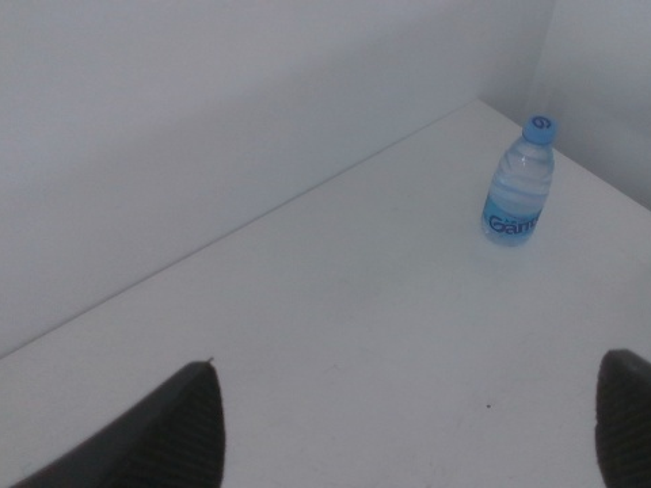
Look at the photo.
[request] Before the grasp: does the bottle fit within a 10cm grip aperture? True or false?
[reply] True
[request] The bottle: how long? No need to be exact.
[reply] 16cm
